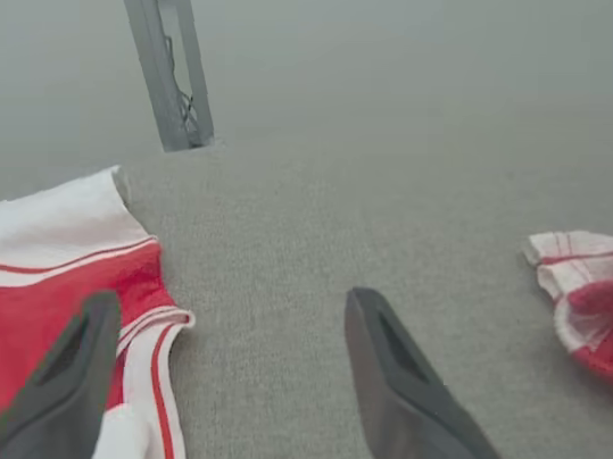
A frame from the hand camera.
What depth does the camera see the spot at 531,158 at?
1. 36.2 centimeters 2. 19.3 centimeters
1
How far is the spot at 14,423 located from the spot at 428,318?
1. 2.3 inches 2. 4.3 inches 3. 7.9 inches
3
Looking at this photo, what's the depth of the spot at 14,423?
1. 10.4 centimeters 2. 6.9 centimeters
2
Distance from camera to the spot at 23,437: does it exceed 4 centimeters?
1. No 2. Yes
2
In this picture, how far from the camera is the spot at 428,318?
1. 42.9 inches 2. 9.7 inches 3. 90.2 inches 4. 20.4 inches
2
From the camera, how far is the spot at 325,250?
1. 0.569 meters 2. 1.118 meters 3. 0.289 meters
3
